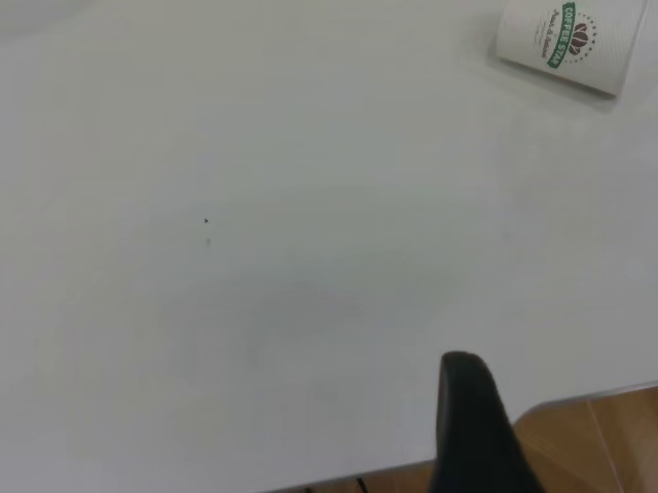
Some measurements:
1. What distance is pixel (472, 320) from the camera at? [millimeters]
506 mm.
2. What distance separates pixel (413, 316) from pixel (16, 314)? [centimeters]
33.0 cm.
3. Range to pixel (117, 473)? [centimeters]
47.2 cm.
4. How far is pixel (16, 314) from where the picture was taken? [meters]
0.531 m.
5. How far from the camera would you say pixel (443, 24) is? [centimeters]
64.0 cm.
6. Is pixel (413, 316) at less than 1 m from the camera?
Yes.
